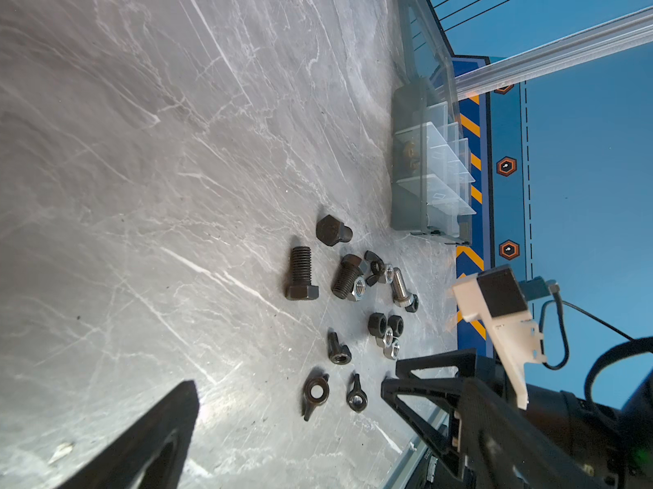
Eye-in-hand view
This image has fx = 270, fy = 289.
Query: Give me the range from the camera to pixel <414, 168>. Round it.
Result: About 37 centimetres.
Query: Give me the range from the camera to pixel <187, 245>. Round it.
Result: About 16 centimetres.
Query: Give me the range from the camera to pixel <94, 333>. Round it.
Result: About 13 centimetres.
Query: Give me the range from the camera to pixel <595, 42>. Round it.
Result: About 54 centimetres.
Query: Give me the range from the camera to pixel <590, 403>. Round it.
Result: About 20 centimetres.
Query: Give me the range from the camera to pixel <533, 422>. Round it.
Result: About 20 centimetres.
